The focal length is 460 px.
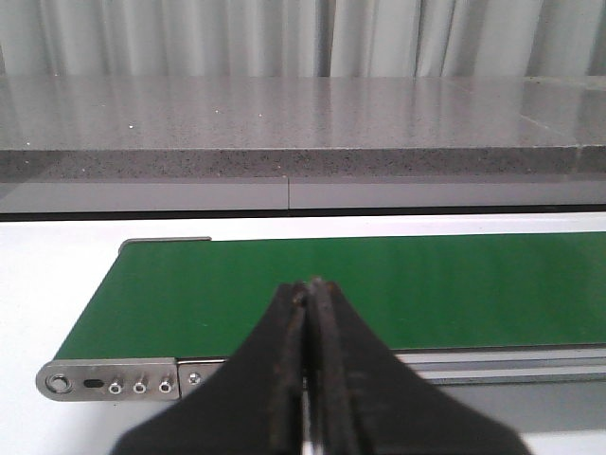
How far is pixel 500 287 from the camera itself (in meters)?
0.349

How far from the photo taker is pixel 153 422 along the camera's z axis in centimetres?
6.2

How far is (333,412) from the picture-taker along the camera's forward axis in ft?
0.235

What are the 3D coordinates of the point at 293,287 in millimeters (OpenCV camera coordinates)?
(-3, 20, 113)

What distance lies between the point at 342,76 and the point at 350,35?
0.094 meters

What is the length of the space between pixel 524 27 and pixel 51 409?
45.77 inches

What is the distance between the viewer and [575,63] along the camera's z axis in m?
1.149

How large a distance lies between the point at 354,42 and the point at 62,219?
28.93 inches

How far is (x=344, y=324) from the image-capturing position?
0.306 feet

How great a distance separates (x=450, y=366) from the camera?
29.0 centimetres

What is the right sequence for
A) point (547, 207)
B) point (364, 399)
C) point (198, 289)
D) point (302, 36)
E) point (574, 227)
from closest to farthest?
1. point (364, 399)
2. point (198, 289)
3. point (574, 227)
4. point (547, 207)
5. point (302, 36)

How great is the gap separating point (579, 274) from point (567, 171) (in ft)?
0.959

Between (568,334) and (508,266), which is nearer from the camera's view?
(568,334)

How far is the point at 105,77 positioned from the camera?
3.641 ft

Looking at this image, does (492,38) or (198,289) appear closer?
(198,289)

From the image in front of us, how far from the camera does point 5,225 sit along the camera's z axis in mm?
601

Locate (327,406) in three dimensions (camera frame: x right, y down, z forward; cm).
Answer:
(0.4, 3.2, 7.4)

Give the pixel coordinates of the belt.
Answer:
(379, 295)
